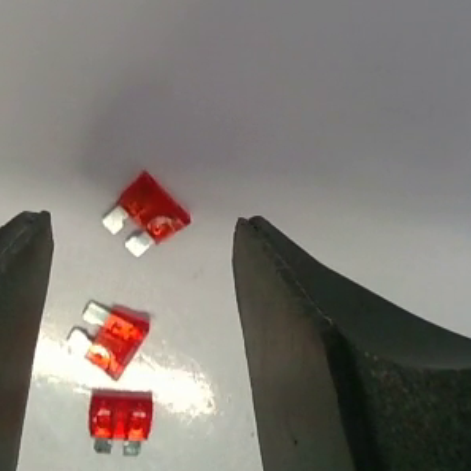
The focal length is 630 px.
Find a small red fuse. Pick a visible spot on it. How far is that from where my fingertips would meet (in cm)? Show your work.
Where the fingertips would meet: at (129, 228), depth: about 14.9 cm
Small red fuse: at (122, 332), depth: about 17.9 cm
Forward = object depth - fingertip depth = 17.9 - 14.9 = 3.0 cm
Right of the fingertips: about -0.3 cm
Down from the fingertips: about 3.4 cm
Distance = sqrt(forward^2 + right^2 + down^2) = sqrt(3.0^2 + (-0.3)^2 + 3.4^2) = 4.5 cm
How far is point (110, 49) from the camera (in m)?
0.164
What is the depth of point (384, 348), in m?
0.071
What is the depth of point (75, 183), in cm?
17.2
